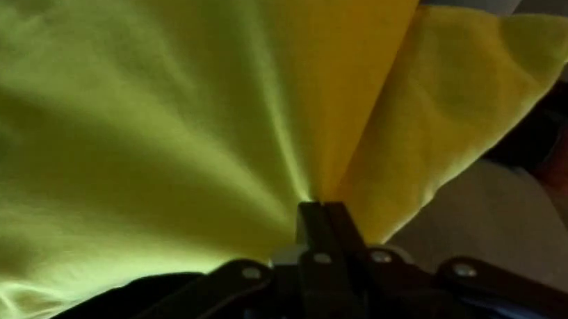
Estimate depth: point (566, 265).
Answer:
Around 41.4 in.
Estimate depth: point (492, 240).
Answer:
Around 38.4 in.
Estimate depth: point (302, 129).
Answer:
Around 7.1 in.
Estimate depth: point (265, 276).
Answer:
Around 4.7 in.
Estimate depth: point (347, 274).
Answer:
Around 4.9 in.
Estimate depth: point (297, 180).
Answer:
Around 7.2 in.
